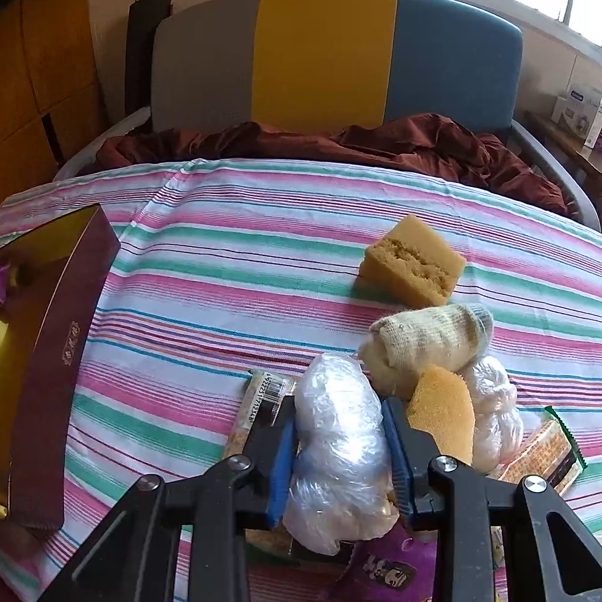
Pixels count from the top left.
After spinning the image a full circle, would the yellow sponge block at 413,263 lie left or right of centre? Right
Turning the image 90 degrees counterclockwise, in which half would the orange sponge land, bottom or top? Top
